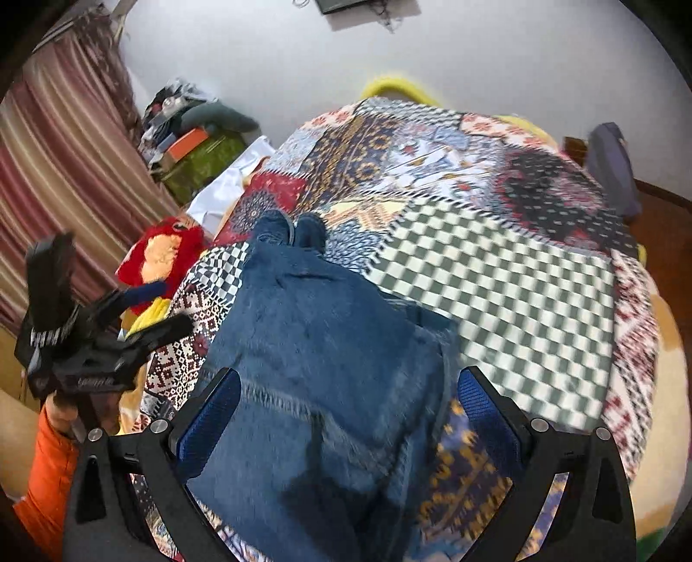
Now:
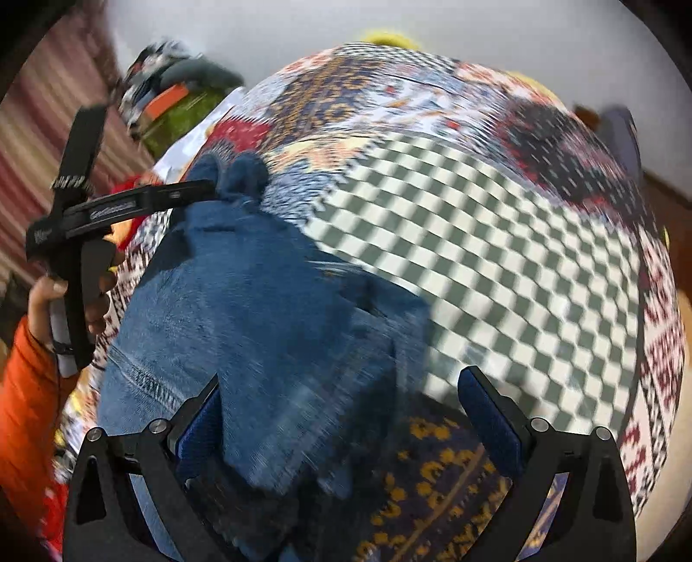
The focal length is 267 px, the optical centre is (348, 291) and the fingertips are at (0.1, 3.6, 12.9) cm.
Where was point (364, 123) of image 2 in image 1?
[396, 187]
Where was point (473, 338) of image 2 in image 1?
[488, 345]
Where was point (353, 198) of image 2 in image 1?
[399, 253]
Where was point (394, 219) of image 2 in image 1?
[429, 267]
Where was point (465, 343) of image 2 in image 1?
[482, 348]
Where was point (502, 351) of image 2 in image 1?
[508, 351]
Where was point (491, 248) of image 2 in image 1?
[496, 283]
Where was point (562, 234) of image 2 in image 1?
[548, 265]
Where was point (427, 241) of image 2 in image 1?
[452, 282]
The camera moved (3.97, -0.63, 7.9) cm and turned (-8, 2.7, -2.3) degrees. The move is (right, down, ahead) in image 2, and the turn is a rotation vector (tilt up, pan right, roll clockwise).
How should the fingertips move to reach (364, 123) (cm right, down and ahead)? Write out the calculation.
Same point in image 1: (396, 187)
Lens distortion: too large to triangulate
Depth by eye ≈ 24.5 cm
Right of the camera ≈ 1.7 cm
Down from the camera ≈ -18.0 cm
Offset = (right, down, depth) − fingertips = (1.7, -18.0, 24.5) − (0.1, 3.6, 12.9) = (1.6, -21.6, 11.6) cm
Between the fingers? no
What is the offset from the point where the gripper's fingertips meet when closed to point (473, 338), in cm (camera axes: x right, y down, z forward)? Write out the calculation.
Same point in image 1: (488, 345)
Lens distortion: too large to triangulate
Depth by eye ≈ 14.9 cm
Right of the camera ≈ 7.7 cm
Down from the camera ≈ 2.9 cm
Offset = (right, down, depth) − fingertips = (7.7, 2.9, 14.9) − (0.1, 3.6, 12.9) = (7.6, -0.7, 2.0) cm
Between the fingers? no
